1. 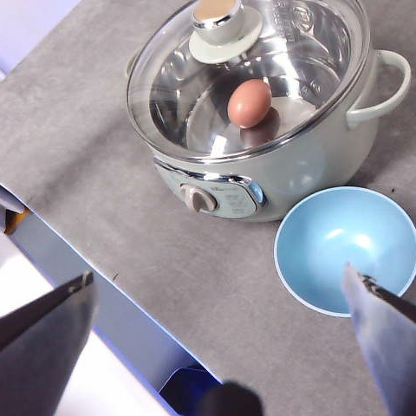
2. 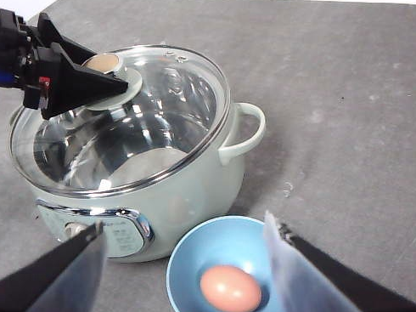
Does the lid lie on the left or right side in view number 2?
Left
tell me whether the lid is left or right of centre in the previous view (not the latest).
Right
